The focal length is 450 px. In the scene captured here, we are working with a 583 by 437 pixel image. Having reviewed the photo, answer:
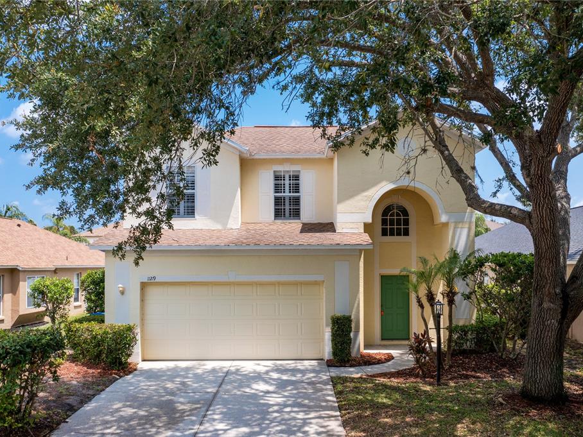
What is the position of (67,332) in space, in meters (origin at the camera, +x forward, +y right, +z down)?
(11.85, -5.90, 3.01)

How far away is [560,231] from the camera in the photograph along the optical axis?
8.03 metres

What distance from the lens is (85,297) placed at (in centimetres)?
1873

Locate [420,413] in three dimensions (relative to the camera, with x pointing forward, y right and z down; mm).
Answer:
(7720, 2227, 3360)

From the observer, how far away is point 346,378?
34.0 feet

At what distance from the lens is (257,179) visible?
14425 millimetres

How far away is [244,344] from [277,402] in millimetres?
4122

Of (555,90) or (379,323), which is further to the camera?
(379,323)

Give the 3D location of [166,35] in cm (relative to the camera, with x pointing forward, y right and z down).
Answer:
(553, -154, -225)

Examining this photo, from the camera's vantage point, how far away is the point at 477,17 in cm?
625

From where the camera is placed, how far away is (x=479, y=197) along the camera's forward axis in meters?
8.47

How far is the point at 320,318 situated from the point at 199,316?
3449 mm

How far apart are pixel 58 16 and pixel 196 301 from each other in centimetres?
853

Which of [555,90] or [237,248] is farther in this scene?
[237,248]

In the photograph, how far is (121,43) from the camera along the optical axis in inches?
237

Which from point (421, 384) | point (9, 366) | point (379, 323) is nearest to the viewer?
point (9, 366)

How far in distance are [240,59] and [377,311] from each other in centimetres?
1046

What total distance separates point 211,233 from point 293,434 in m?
7.20

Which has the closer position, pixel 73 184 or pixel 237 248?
pixel 73 184

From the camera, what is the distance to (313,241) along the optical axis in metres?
12.5

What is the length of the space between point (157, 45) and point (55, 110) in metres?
2.93

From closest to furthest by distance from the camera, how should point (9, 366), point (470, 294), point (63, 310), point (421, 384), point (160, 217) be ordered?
point (9, 366) → point (160, 217) → point (421, 384) → point (470, 294) → point (63, 310)

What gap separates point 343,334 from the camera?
39.5 feet
